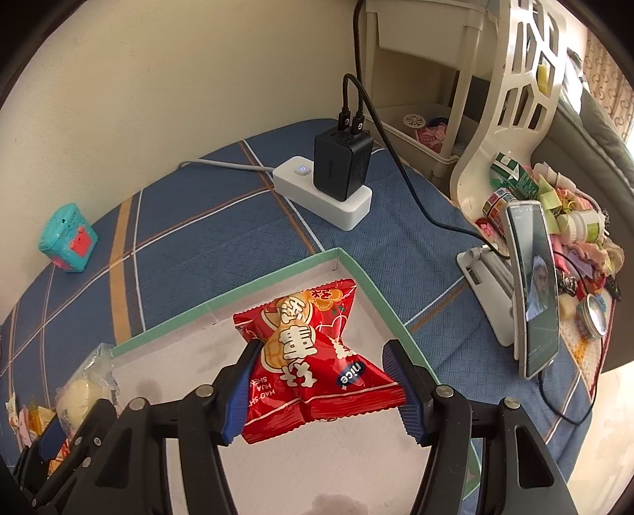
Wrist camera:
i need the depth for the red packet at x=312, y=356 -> 8.8 cm.
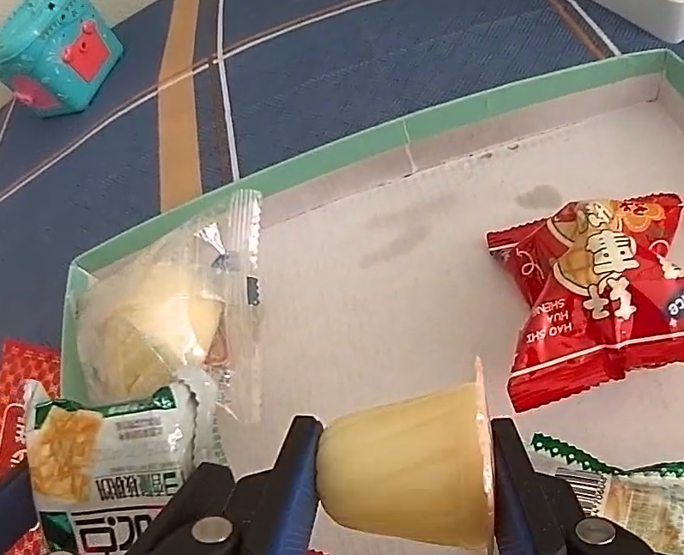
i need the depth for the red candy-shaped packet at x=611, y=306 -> 12.9 cm.
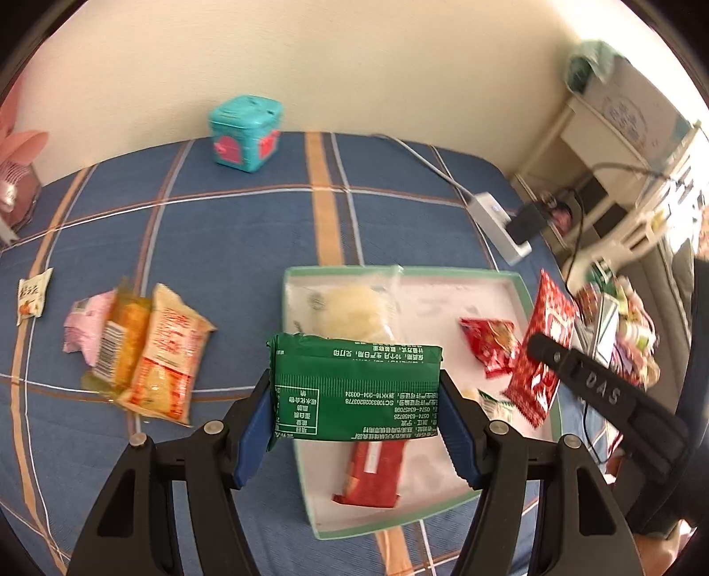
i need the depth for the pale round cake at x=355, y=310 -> 21.2 cm.
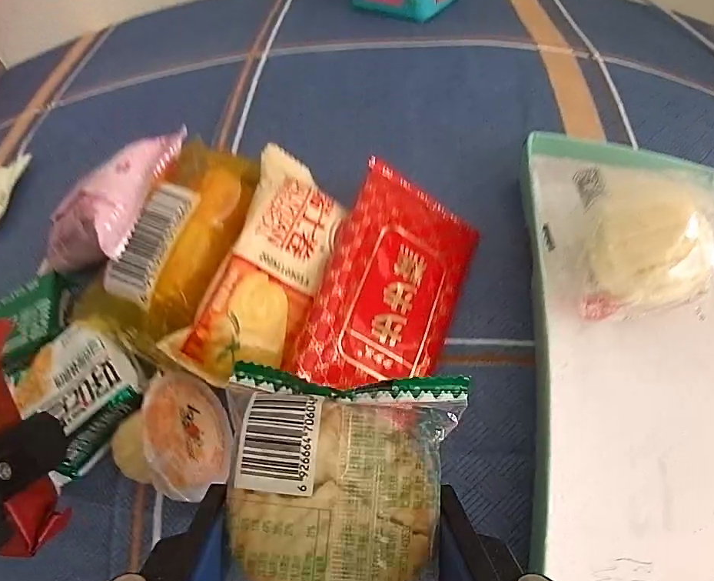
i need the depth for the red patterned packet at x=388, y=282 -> 18.0 cm.
